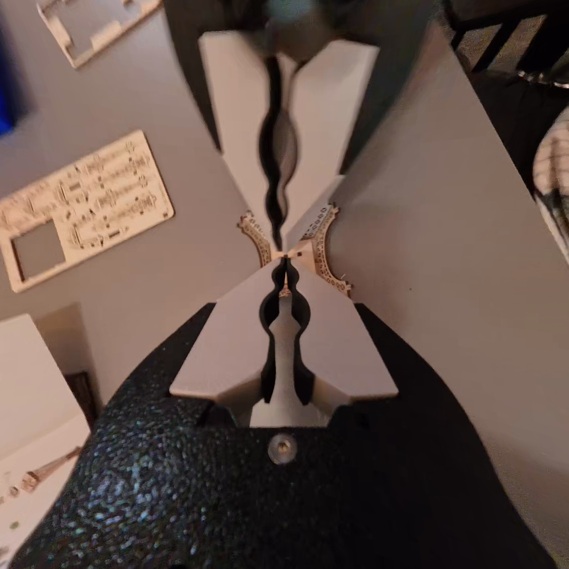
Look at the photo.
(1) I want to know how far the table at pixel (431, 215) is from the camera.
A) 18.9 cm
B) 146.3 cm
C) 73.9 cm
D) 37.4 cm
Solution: A
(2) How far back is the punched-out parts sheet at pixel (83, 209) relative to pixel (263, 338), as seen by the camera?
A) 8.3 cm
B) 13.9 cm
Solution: B
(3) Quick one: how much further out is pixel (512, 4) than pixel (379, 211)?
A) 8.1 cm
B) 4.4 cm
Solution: B
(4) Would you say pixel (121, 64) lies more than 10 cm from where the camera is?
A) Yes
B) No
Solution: A
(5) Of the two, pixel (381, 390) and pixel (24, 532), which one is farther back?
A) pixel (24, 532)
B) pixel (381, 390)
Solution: A
